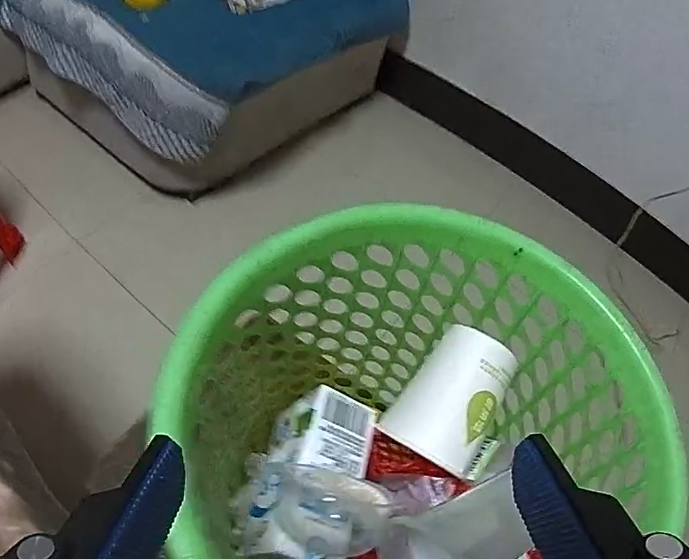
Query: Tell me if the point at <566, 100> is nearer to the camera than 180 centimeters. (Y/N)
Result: Y
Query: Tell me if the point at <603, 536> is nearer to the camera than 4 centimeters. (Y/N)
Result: N
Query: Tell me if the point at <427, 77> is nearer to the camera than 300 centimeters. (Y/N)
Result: Y
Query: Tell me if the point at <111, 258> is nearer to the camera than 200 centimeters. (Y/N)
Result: Y
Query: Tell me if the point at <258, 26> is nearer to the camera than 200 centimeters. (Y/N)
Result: Y
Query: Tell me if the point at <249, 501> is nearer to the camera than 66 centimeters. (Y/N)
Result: Y
